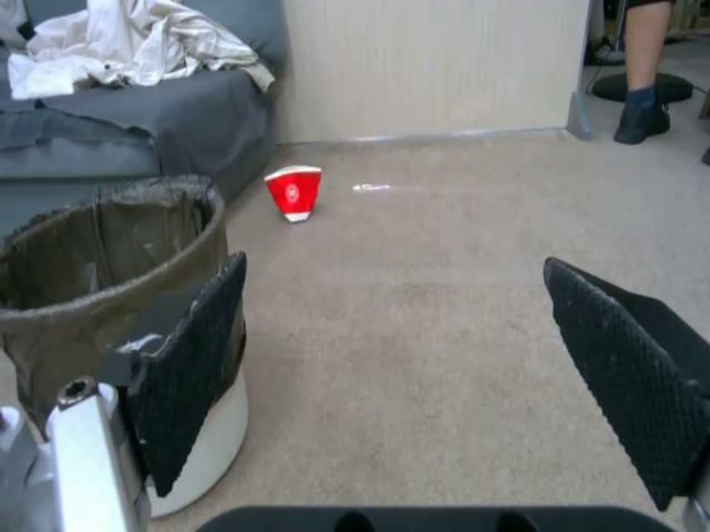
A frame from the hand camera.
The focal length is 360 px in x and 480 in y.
1. How much more distant from the viewpoint is the point at x=462, y=69 than the point at x=472, y=493? No need to be exact.
It's 37in deeper.
2. How much more distant from the viewpoint is the point at x=469, y=243 than the point at x=585, y=447? No need to be exact.
It's 15in deeper.
3. How much more distant from the viewpoint is the point at x=487, y=86 than the point at x=519, y=166? No need to be exact.
It's 9in deeper.
4. What is the distance between the camera and the point at x=645, y=51? No need to be exact.
Somewhere near 49in.
5. Say how far the point at x=645, y=51 is from the point at x=585, y=447. No need to be exact.
Around 51in, point to point.
